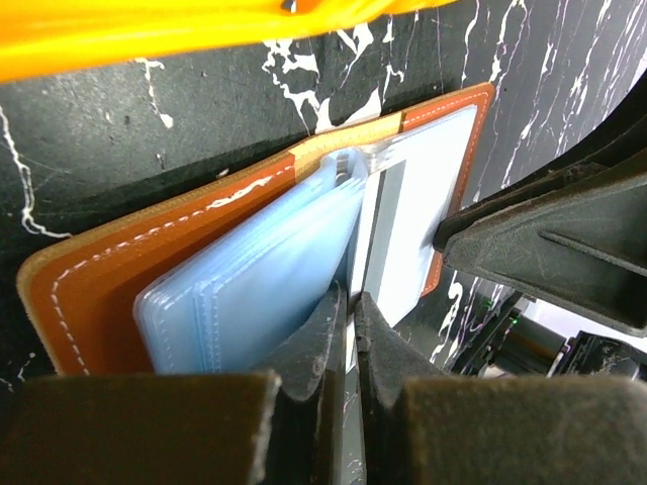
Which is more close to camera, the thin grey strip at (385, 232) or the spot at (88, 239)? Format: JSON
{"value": "spot at (88, 239)"}
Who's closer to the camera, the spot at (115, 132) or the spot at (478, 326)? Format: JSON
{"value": "spot at (115, 132)"}
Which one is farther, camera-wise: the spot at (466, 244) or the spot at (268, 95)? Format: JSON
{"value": "spot at (466, 244)"}
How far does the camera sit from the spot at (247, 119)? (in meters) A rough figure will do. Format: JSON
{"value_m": 0.09}
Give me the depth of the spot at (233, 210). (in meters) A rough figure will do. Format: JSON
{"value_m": 0.10}
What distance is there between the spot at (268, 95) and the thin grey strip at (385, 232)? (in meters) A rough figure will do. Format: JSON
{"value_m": 0.06}
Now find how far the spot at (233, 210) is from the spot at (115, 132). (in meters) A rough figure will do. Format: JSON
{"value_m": 0.03}
